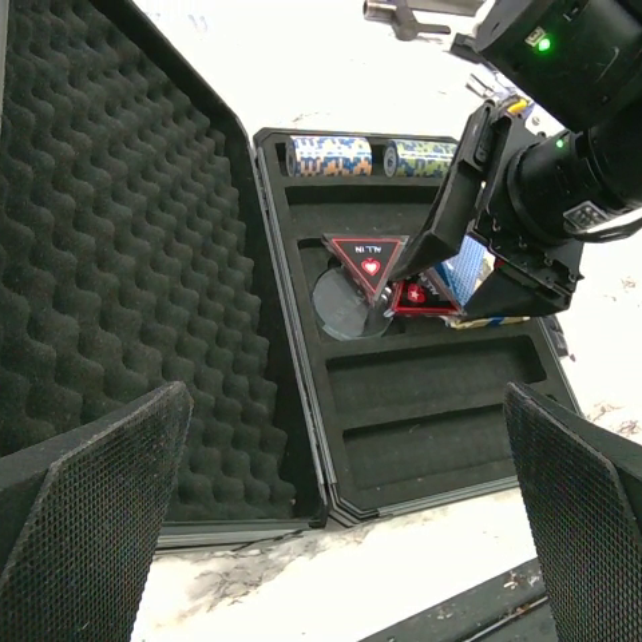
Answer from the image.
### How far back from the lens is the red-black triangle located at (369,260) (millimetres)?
408

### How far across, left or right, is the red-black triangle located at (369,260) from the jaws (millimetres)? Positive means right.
7

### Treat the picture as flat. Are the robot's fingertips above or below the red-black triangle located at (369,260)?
below

